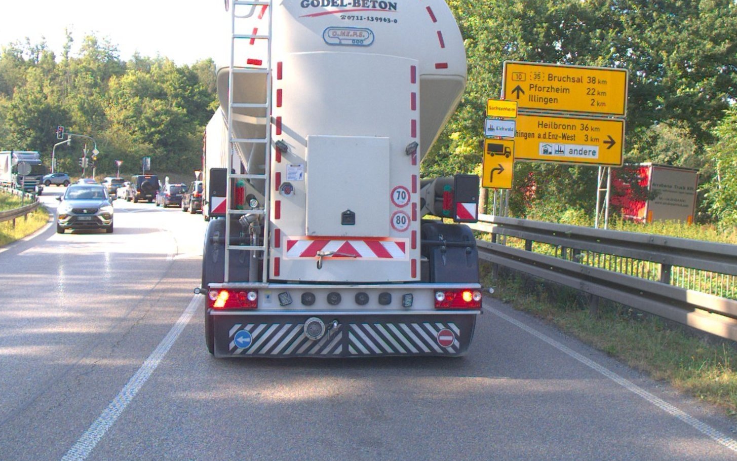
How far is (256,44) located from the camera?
24.3ft

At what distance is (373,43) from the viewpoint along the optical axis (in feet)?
24.2

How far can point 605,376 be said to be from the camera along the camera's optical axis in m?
7.21

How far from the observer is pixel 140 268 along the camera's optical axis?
16.1 metres

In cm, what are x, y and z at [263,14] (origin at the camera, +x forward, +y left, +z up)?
(744, 97, 189)

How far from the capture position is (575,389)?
21.9ft

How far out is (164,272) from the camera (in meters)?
15.3

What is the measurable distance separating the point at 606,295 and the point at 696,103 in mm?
15938

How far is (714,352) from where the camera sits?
807 cm

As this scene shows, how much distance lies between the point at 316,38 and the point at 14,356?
3.96 meters

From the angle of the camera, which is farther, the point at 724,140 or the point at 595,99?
the point at 595,99

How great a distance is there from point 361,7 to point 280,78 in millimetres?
967

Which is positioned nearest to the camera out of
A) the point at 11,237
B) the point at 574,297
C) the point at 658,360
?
the point at 658,360

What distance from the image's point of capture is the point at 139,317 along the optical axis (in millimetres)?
9821

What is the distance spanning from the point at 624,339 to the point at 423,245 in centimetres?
228

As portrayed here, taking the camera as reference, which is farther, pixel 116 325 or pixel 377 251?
pixel 116 325

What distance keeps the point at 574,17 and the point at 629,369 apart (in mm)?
18630

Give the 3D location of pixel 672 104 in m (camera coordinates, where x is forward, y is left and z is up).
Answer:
(23.22, -8.61, 3.40)

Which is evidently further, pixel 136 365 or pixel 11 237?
pixel 11 237

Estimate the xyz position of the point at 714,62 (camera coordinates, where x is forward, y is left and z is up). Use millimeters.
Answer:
(23625, -9977, 4622)

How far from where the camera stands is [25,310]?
33.8ft

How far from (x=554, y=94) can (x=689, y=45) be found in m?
8.59

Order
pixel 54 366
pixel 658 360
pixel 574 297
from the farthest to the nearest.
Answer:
pixel 574 297
pixel 658 360
pixel 54 366
